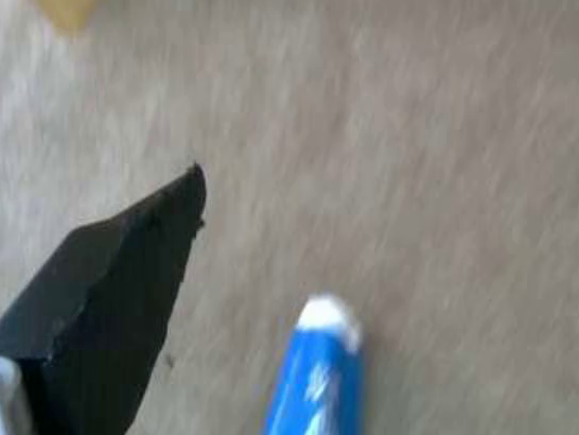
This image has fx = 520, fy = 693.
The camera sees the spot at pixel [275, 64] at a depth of 50cm.
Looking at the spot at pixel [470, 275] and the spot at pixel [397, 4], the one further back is the spot at pixel [397, 4].
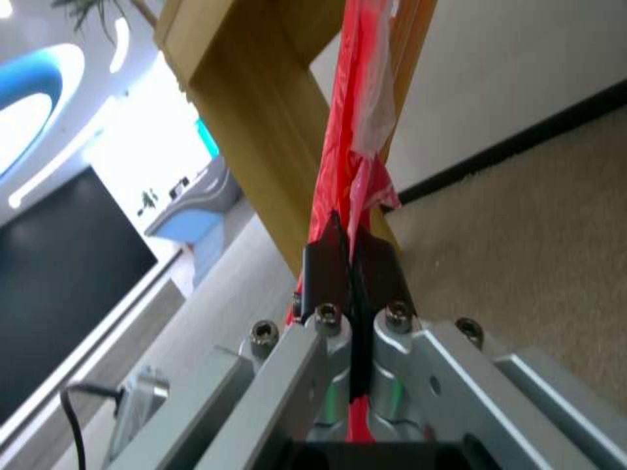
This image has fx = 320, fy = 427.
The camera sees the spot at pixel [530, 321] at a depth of 60cm.
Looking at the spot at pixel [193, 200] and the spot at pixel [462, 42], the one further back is the spot at pixel [193, 200].
